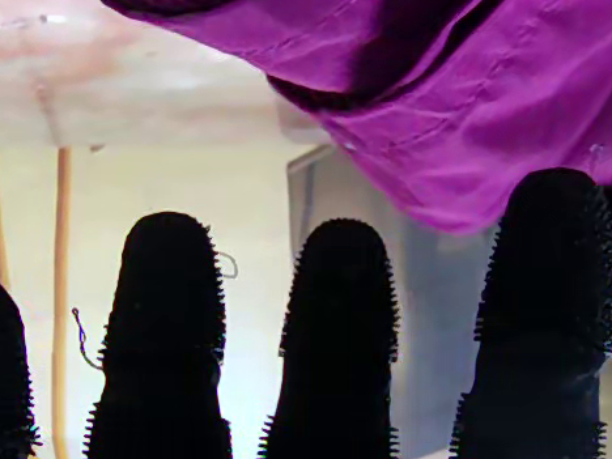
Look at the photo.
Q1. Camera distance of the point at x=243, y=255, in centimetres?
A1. 72.2 cm or so.

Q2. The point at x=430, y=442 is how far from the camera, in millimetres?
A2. Looks like 912 mm.

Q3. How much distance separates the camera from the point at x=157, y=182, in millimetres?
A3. The camera is 658 mm from the point at x=157, y=182.

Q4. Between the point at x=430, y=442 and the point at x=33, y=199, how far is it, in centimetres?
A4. Straight line: 58.7 cm.

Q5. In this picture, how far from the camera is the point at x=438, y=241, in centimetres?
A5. Close to 90.4 cm.

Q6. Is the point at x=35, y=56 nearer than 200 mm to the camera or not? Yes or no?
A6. No.

